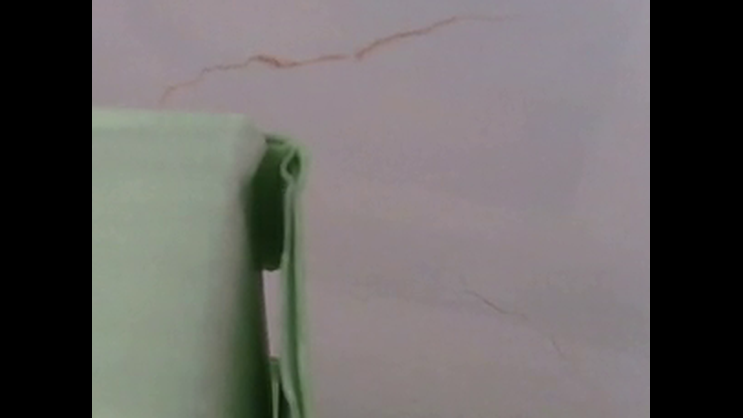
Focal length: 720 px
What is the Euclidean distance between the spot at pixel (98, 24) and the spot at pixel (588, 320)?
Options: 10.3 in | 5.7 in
5.7 in
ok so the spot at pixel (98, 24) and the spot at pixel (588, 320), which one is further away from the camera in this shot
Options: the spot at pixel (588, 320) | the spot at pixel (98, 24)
the spot at pixel (98, 24)
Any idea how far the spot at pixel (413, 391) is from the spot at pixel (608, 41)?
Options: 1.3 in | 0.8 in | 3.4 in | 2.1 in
3.4 in
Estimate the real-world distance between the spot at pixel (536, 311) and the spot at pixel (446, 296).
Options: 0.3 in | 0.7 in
0.7 in
